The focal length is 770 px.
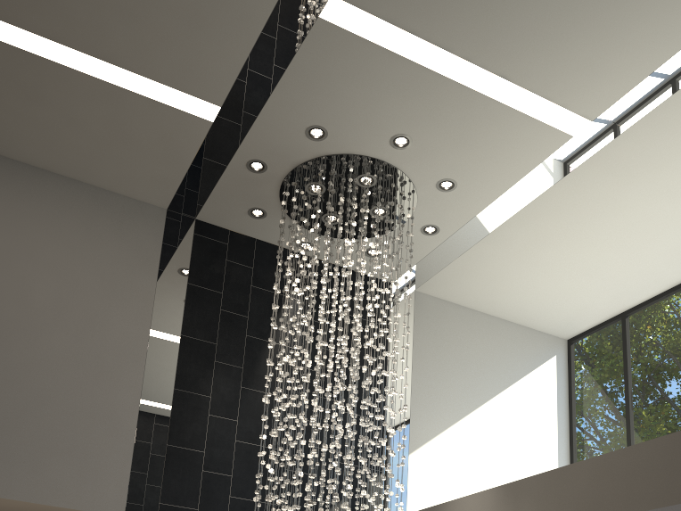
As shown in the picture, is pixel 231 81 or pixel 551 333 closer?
pixel 231 81

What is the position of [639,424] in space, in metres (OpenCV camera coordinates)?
(3.31, 1.83, 8.43)

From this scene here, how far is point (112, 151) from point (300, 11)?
233cm

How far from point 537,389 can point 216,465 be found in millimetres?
4296

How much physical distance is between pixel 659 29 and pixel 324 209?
3183 mm

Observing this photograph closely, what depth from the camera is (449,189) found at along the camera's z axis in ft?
24.7

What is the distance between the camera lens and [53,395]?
21.6 ft

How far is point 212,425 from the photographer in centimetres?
717

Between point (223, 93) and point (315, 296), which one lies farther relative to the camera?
point (315, 296)

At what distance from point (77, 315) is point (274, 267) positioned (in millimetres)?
2161

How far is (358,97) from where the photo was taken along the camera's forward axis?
661 centimetres

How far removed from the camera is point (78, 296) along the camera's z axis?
715 cm

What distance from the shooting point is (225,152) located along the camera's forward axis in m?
7.25

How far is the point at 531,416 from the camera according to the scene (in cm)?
914

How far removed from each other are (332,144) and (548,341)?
429 cm

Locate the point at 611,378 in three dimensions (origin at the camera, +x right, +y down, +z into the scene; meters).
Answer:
(3.17, 1.41, 9.08)

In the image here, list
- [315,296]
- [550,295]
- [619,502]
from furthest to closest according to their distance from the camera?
[550,295] > [315,296] > [619,502]

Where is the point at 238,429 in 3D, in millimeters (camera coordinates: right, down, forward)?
(-984, 1632, 7274)

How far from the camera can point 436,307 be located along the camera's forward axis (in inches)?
360

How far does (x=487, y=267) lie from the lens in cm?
861

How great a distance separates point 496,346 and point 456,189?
8.50 ft

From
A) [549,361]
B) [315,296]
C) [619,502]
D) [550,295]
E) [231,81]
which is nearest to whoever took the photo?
[619,502]

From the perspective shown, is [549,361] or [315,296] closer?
[315,296]
